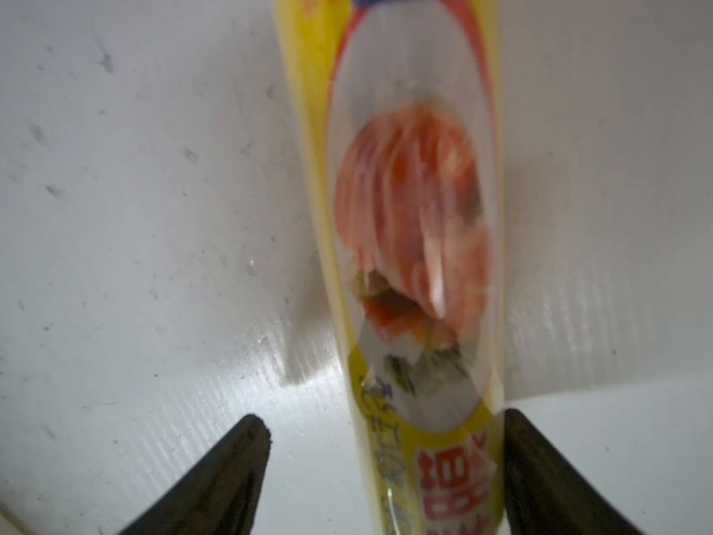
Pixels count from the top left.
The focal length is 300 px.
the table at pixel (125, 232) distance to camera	3.8 inches
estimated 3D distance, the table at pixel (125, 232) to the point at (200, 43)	2.2 inches
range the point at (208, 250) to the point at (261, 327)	1.1 inches
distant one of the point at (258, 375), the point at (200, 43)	The point at (258, 375)
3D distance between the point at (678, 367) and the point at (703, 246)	1.5 inches
